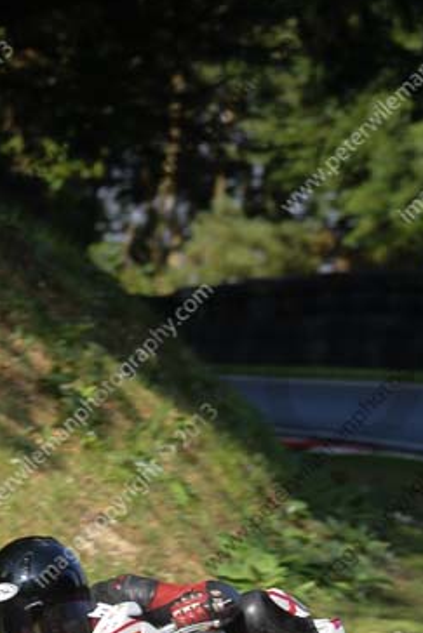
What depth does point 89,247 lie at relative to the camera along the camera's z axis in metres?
59.1

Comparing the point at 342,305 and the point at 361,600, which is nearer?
the point at 361,600

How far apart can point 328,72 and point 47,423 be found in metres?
13.9

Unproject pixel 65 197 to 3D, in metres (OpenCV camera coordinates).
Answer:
(-1.58, -1.28, 48.65)

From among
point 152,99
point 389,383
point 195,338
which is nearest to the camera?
point 152,99

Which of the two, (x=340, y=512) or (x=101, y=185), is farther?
(x=101, y=185)

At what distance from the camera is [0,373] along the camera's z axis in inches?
1123

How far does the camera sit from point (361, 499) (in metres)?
31.4

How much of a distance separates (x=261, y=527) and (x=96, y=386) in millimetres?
1625

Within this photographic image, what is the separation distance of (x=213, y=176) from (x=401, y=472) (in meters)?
9.44

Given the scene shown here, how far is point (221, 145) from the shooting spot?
150 ft

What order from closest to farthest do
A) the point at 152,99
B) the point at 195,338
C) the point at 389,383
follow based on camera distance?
the point at 152,99 < the point at 389,383 < the point at 195,338

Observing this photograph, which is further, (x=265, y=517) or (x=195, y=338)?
(x=195, y=338)

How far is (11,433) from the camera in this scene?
89.6ft

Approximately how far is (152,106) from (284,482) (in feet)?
41.8

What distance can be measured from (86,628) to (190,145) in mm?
30209

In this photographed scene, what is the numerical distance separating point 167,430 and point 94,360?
2.49ft

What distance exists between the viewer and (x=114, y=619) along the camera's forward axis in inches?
519

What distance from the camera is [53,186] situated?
50.2m

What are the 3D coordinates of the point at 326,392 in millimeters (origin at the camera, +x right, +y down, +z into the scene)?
(1346, 887, 52824)

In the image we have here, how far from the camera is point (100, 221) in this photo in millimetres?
53929

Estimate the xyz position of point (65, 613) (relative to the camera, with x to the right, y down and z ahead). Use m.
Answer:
(-0.43, 0.88, 13.39)

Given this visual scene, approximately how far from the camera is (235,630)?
1335 centimetres
